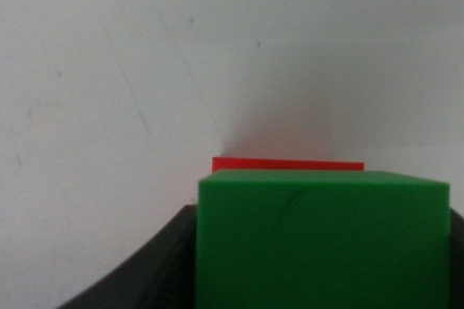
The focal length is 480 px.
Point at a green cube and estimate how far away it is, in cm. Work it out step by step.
Location: (320, 239)
Endpoints: (197, 239), (447, 239)
Size in pixels = 447 - 197 = 250 px
Actual size ~ 5.2 cm
Distance = focal length * actual size / size in pixels = 480 * 5.2 / 250 = 10.0 cm
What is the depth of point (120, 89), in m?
0.20
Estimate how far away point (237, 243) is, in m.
0.10
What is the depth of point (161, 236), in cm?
9.8
